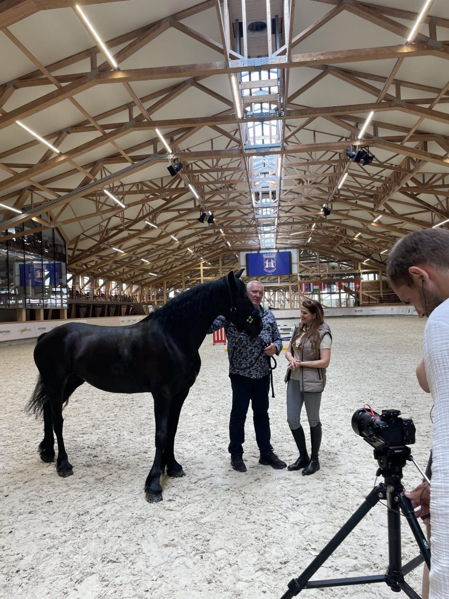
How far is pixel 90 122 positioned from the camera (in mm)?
9578

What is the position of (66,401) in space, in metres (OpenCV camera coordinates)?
(-1.45, 0.93, 3.44)

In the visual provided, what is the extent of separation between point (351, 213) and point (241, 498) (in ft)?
71.9

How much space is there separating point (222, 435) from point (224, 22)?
727cm

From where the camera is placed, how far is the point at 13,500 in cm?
270

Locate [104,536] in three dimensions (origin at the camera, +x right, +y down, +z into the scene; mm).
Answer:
(-713, 1409, 2232)

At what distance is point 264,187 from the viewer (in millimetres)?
17172

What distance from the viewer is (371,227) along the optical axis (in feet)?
81.0

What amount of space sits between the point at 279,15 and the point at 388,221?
1646cm

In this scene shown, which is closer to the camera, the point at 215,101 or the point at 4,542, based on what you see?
the point at 4,542

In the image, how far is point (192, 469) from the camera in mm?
3121

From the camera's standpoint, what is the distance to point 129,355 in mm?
2928

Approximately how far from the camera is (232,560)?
6.50 feet

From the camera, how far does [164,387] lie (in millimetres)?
2779

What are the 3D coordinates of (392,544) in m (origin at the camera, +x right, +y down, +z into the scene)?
(0.55, 0.80, 1.22)

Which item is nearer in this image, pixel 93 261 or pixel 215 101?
pixel 215 101

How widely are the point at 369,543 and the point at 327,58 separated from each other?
7.42 meters

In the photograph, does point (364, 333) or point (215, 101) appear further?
point (364, 333)

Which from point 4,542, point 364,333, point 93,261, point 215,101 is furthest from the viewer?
point 93,261

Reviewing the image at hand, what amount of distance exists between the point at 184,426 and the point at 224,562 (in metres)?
2.34

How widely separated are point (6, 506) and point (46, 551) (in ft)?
2.38

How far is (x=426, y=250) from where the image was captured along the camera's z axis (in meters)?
0.91

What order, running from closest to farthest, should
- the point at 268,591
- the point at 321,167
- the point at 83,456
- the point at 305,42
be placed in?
the point at 268,591 → the point at 83,456 → the point at 305,42 → the point at 321,167
